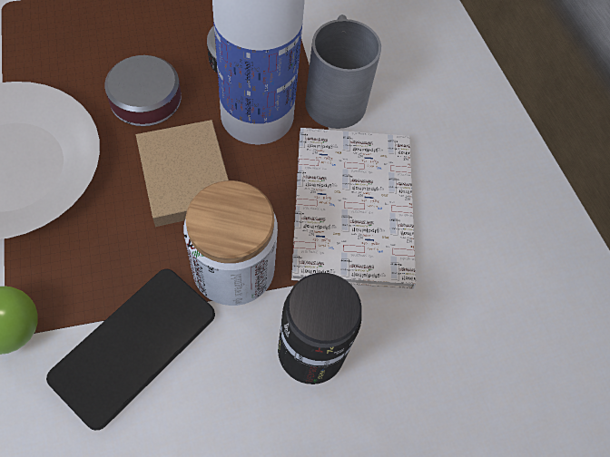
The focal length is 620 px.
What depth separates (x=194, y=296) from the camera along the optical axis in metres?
0.623

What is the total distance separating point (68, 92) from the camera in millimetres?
738

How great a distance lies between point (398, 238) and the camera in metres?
0.665

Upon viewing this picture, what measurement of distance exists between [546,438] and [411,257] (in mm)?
215

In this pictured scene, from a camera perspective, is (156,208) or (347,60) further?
(347,60)

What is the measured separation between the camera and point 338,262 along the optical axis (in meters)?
0.647

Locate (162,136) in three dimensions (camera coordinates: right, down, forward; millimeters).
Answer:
(-161, -104, 694)

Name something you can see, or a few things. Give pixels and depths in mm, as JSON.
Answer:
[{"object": "phone", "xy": [130, 348], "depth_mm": 594}, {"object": "jar", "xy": [318, 327], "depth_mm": 490}, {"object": "plate", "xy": [0, 160], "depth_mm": 684}, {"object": "can", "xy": [143, 90], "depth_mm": 705}]

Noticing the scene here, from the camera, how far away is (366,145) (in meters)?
0.719

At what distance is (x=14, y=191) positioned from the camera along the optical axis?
66.7cm

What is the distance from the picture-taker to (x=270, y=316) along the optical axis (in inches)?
24.78

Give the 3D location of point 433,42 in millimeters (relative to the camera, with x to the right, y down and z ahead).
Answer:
(170, -246, 821)

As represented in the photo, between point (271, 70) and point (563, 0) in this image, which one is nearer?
point (271, 70)

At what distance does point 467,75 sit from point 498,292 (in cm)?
29.7

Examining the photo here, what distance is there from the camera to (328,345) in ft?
1.606

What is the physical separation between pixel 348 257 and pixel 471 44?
368 mm

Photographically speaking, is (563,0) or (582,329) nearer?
(582,329)

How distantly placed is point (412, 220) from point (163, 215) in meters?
0.268
